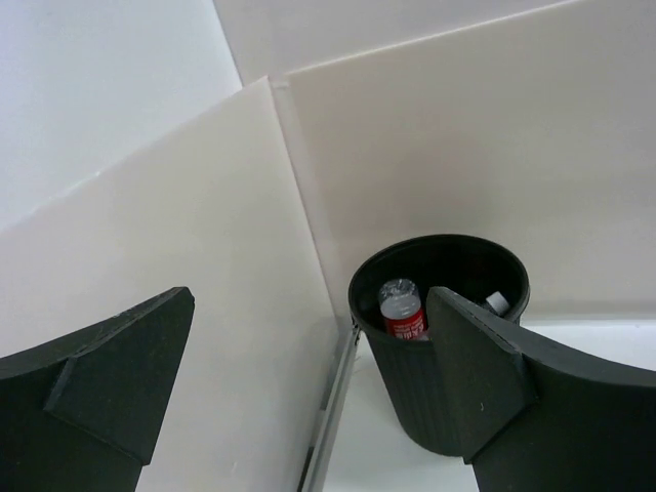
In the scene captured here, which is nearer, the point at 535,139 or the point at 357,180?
the point at 535,139

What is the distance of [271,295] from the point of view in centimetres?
64.3

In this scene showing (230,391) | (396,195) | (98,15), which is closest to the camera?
(98,15)

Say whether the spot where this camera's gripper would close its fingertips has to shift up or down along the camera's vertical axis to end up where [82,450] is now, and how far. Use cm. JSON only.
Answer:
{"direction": "down", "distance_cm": 2.4}

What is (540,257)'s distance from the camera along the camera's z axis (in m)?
0.739

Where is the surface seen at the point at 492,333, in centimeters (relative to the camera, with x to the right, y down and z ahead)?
(4.0, 2.0, 9.8)

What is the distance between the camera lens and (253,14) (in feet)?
2.093

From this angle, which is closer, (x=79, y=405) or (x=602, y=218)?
(x=79, y=405)

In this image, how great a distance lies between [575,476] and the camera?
0.228ft

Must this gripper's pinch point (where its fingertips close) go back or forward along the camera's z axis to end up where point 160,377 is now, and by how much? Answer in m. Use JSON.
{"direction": "back", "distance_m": 0.032}

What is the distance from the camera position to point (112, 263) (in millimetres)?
344

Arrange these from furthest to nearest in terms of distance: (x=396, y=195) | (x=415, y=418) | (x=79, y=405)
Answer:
(x=396, y=195) → (x=415, y=418) → (x=79, y=405)

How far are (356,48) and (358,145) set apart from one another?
155 millimetres

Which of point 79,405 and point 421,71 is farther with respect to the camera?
point 421,71

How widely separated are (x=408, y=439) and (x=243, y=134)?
1.783 ft

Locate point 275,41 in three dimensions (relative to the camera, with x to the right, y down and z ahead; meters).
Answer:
(-0.091, -0.345, 0.653)

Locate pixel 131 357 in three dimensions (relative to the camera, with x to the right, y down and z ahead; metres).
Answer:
(-0.050, 0.026, 0.099)

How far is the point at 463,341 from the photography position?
0.114 metres

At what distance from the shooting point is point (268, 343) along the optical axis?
24.36 inches

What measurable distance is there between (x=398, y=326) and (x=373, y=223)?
0.251 metres

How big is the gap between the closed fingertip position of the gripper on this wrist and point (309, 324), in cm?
65.3

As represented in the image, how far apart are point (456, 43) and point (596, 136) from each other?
0.256m

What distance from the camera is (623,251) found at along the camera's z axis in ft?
2.263

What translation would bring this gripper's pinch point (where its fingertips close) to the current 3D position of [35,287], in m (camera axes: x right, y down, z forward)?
(-0.201, 0.009, 0.129)

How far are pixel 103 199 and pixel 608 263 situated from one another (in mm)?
787

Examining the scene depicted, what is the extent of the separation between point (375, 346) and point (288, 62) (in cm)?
48.2

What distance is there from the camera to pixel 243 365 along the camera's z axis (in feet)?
1.785
